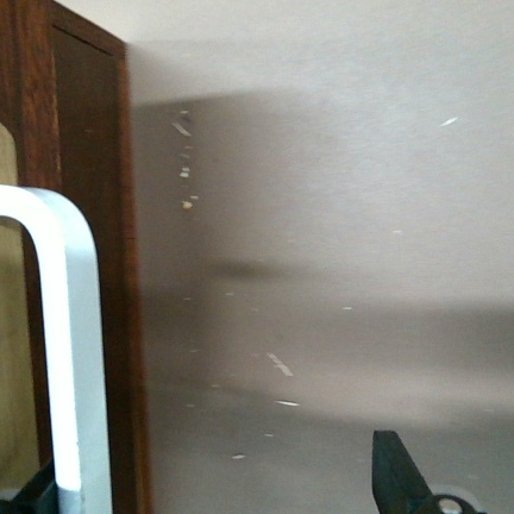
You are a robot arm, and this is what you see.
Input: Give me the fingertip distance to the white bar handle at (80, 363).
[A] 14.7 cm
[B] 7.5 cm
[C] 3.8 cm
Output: B
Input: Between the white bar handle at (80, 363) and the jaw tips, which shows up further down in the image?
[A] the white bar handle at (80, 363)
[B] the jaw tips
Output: B
